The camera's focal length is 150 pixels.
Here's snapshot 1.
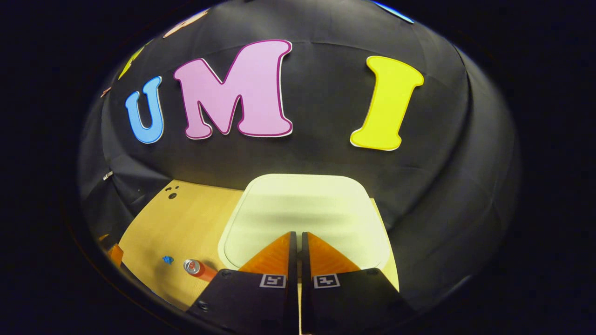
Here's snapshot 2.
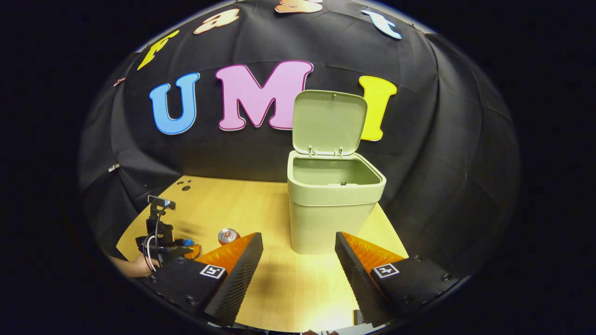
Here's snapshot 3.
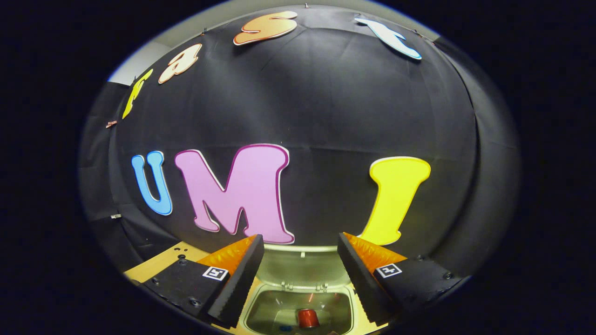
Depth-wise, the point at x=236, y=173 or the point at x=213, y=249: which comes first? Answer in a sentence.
It's the point at x=236, y=173.
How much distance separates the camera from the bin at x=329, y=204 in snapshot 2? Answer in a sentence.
It's about 263 millimetres away.
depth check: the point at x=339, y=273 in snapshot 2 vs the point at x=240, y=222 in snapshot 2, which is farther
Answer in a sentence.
The point at x=240, y=222 in snapshot 2 is deeper.
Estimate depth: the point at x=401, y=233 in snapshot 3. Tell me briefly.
Somewhere near 319 millimetres.
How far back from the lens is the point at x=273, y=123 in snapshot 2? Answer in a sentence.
The point at x=273, y=123 in snapshot 2 sits about 520 millimetres away.
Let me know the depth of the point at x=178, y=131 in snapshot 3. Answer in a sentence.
Its depth is about 310 millimetres.
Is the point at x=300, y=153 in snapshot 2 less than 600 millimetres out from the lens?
yes
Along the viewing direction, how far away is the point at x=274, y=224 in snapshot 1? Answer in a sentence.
Its depth is about 177 millimetres.
